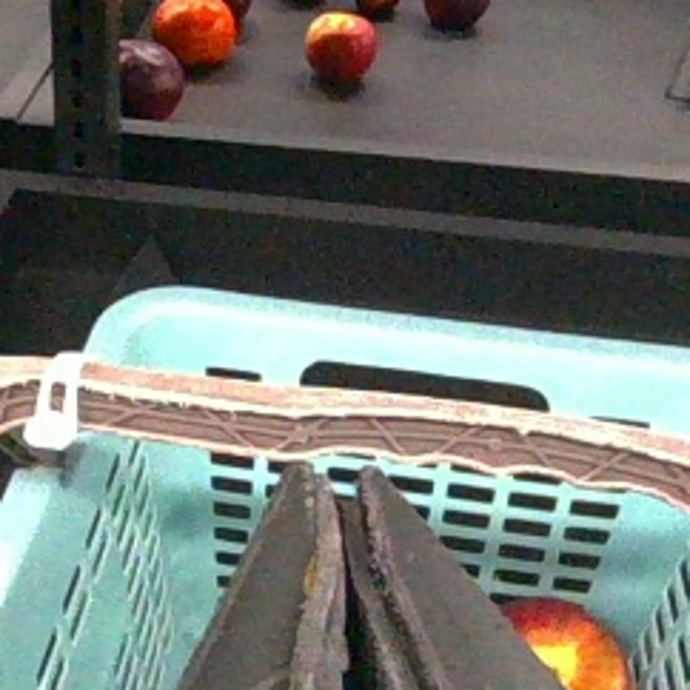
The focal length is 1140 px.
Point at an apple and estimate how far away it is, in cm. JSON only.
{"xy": [337, 41], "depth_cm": 117.6}
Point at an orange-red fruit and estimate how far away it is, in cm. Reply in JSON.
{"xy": [560, 628], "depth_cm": 49.1}
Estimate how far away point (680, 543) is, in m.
0.493
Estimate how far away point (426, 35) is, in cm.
133.4
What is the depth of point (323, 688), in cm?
7.5
